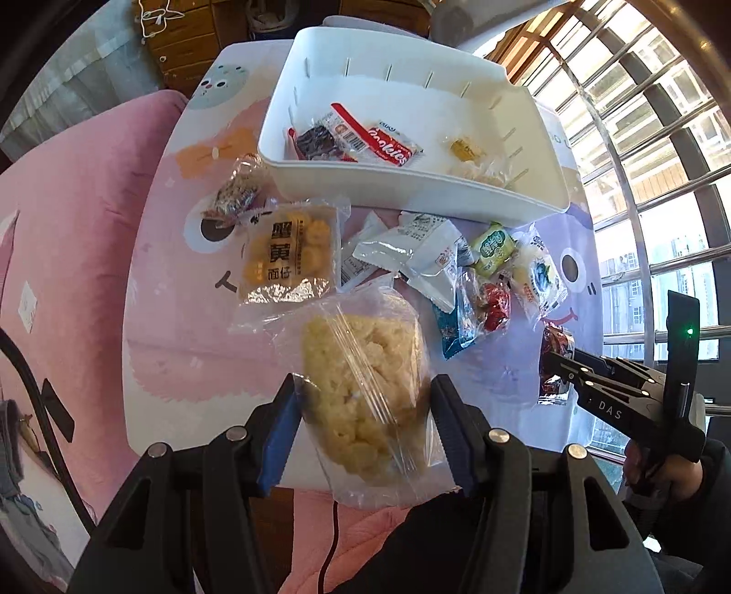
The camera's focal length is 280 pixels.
Operator: I'd like the distance from the camera to the red packet at pixel (389, 145). In centimeters, please. A rough figure will do.
Robot: I'd say 29 cm.
Operator: The point at (555, 260) is further than the point at (464, 467) by how much? In centimeters, please. A rough figure will do.
Robot: Something like 26 cm.
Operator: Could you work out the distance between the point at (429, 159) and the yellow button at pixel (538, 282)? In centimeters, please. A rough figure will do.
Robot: I don't see the yellow button anywhere in the frame.
Operator: Estimate the camera's range to the point at (336, 450). In centimeters, please. A rough figure will do.
Robot: Roughly 10 cm.
Operator: What is the depth value of the white bin at pixel (411, 192)? In centimeters, please. A rough figure will do.
Robot: The camera is 25 cm from the white bin at pixel (411, 192).
